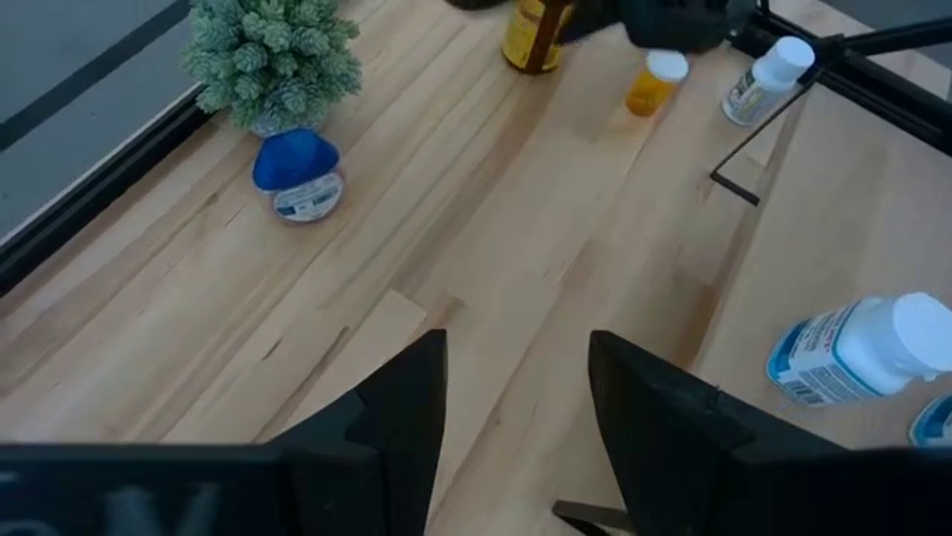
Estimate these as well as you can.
- If you stood in front of the camera looking at it, would the blue-capped bottle at (299, 173) be on your right?
- Yes
- Someone sees this photo directly on a screen. Which half, left or right, should they look at to find the blue-capped bottle at (299, 173)?
- Left
- If a waterline drawn on the image rose steadily from its bottom edge, which of the blue-capped bottle at (299, 173) or the small orange bottle at (662, 73) would it reach last?
- The small orange bottle
